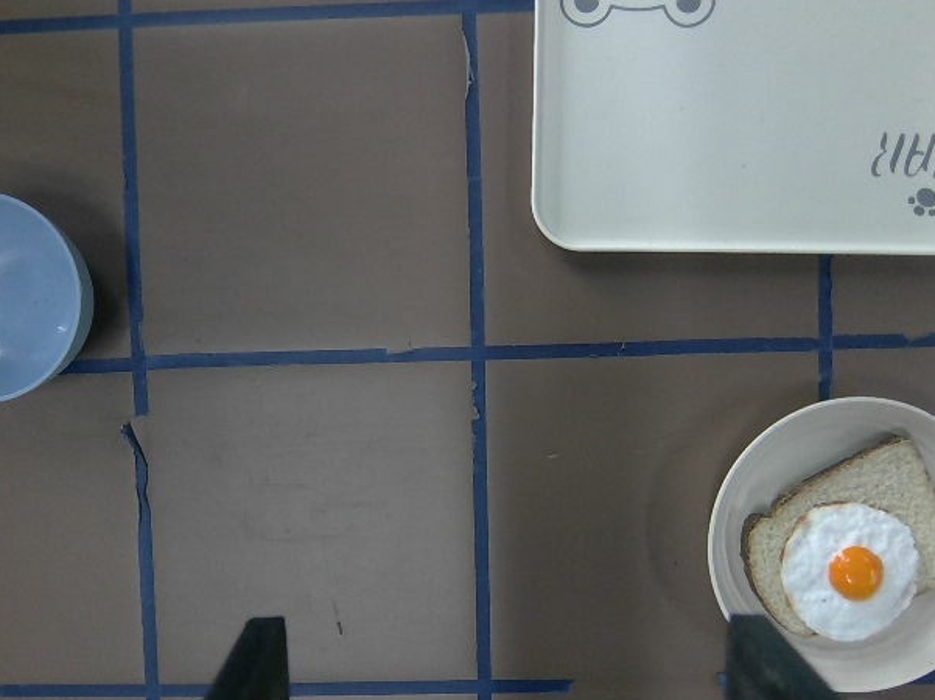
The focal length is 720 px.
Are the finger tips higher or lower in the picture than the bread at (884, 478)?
Lower.

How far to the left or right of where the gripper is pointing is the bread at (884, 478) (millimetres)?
Right by 282 millimetres.

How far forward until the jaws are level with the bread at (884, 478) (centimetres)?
31.7 centimetres.

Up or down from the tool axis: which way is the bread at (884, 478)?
Down.

